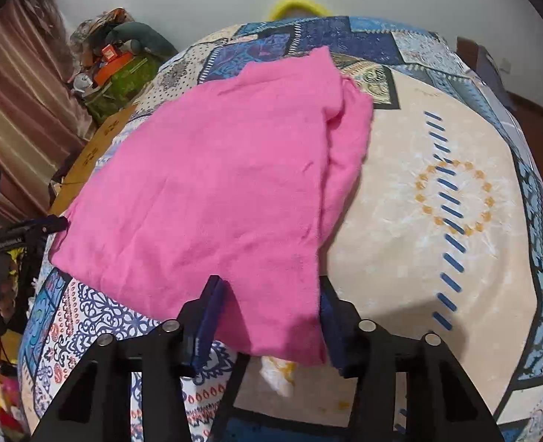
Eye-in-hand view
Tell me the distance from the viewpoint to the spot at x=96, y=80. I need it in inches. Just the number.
37.0

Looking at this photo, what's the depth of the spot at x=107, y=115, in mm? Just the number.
1243

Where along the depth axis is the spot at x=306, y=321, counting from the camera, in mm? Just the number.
96

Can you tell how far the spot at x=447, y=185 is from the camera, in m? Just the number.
0.106

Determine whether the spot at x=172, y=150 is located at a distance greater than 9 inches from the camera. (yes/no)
No.

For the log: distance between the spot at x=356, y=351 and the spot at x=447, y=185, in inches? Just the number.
4.3

